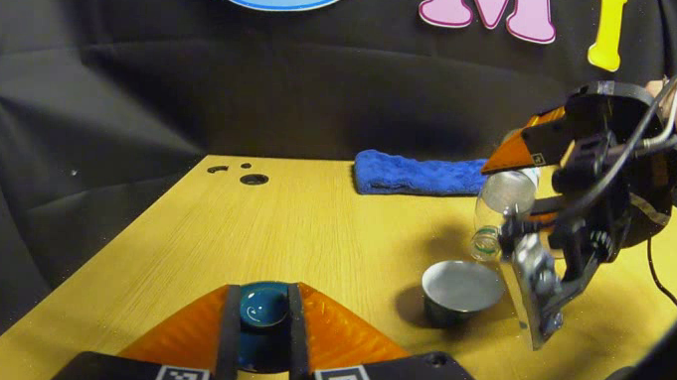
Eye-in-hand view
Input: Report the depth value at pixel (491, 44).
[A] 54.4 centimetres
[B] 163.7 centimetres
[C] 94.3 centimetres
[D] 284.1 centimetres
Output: A
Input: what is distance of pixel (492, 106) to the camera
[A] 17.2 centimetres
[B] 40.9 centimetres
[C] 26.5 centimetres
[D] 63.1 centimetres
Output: D
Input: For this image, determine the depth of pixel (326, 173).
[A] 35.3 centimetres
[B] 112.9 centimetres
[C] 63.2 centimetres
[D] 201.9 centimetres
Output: C
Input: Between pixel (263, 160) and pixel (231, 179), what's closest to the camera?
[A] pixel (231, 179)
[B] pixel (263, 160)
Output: A
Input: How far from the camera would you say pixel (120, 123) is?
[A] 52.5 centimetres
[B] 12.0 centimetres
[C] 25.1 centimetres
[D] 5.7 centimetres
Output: A
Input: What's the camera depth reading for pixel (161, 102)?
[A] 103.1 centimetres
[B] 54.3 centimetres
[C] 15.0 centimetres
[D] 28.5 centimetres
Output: B
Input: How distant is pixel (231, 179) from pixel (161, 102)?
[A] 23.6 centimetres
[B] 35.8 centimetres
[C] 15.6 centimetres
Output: A
